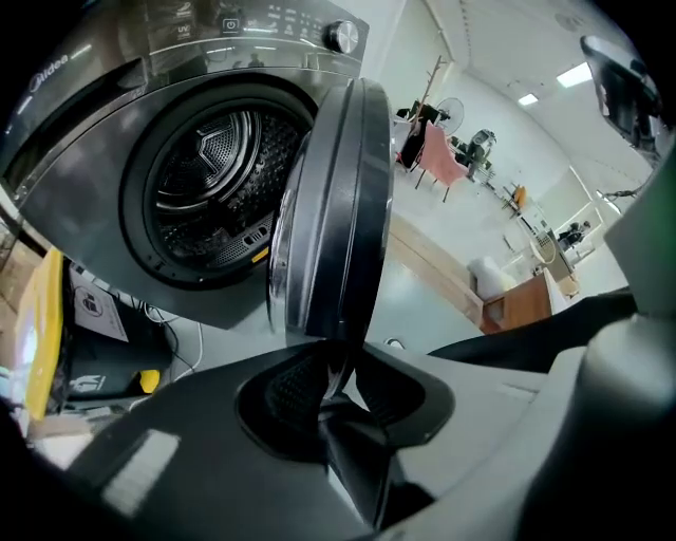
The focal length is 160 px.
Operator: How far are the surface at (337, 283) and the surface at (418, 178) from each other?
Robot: They're about 2.45m apart.
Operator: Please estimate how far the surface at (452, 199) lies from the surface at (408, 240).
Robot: Best guess: 1.60m.
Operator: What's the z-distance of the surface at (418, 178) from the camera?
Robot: I'd estimate 1.90m.
